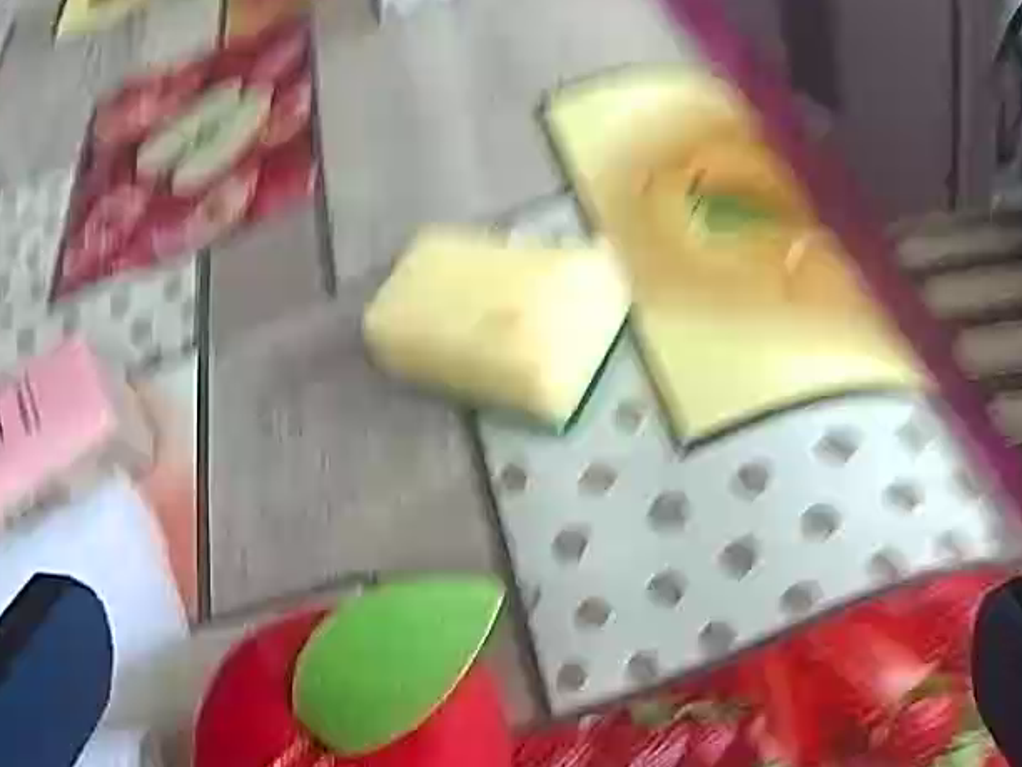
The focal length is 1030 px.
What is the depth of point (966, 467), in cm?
24.0
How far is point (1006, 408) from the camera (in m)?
0.447
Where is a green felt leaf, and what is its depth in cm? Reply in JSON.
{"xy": [398, 642], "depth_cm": 18.1}
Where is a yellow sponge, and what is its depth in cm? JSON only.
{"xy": [481, 318], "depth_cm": 26.6}
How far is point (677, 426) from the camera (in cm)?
25.9
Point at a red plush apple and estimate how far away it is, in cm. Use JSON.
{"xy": [351, 762], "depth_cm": 17.4}
